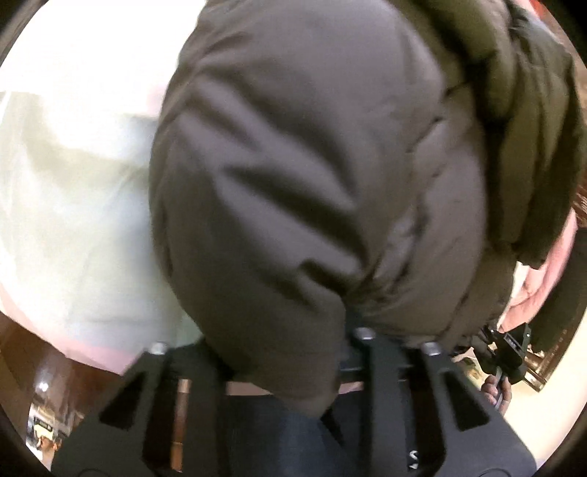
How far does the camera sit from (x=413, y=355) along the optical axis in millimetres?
71

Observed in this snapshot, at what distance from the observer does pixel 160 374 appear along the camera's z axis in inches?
2.24

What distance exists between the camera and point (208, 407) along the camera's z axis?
49 mm

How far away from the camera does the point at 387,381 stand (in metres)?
0.058

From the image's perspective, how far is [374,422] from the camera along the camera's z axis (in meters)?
0.043

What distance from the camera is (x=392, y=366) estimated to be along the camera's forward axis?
6.5cm

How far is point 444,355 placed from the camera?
0.063 meters

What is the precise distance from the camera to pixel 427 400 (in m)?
0.049

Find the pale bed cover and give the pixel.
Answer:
(66, 205)
